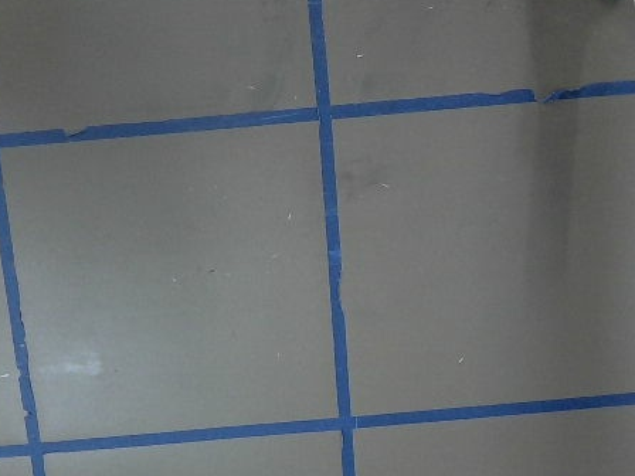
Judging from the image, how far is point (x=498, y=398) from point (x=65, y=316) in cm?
Approx. 34.0 cm
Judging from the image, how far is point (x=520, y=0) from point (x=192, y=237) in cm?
Approx. 29.2 cm
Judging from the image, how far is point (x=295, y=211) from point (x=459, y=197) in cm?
Approx. 12.3 cm
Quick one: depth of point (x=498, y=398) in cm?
Approx. 51.6 cm
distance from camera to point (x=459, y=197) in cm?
Approx. 49.4 cm
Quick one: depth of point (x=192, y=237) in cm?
Approx. 49.0 cm
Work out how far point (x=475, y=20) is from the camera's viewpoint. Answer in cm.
Approx. 47.9 cm
